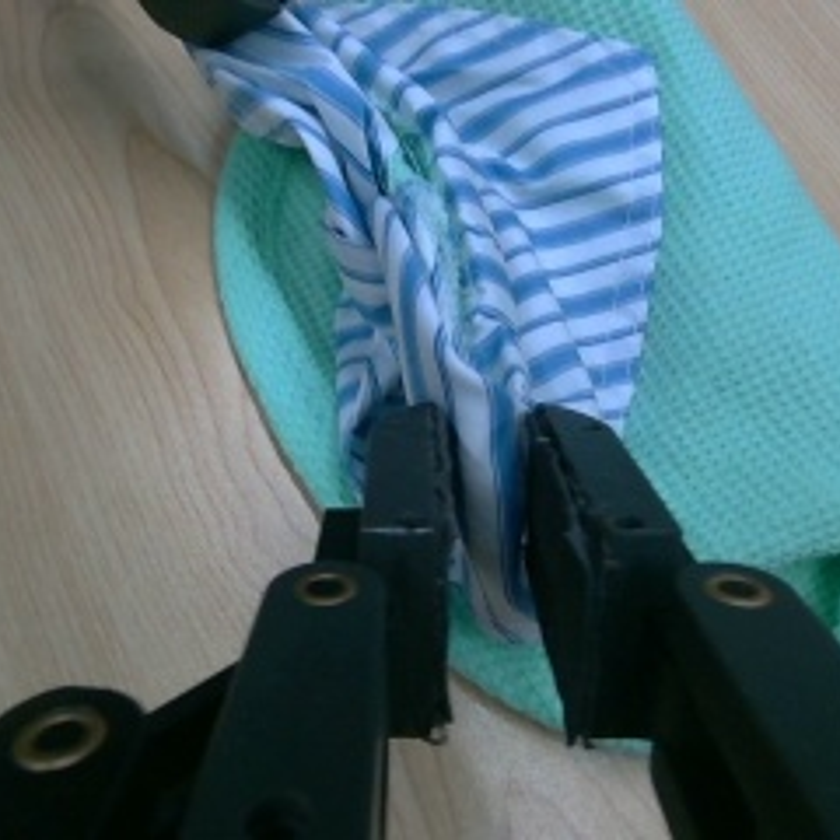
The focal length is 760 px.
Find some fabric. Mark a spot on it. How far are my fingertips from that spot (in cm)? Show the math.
Where the fingertips would meet: pixel (479, 463), depth ≈ 11.2 cm
Fabric: pixel (502, 225), depth ≈ 13.7 cm
Forward = object depth - fingertip depth = 13.7 - 11.2 = 2.5 cm
Right of the fingertips ≈ 0.6 cm
Down from the fingertips ≈ -4.1 cm
Total distance = √(forward² + right² + down²) = √(2.5² + 0.6² + (-4.1)²) = 4.8 cm
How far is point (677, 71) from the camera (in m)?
0.16
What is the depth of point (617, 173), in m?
0.15
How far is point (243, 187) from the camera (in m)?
0.16
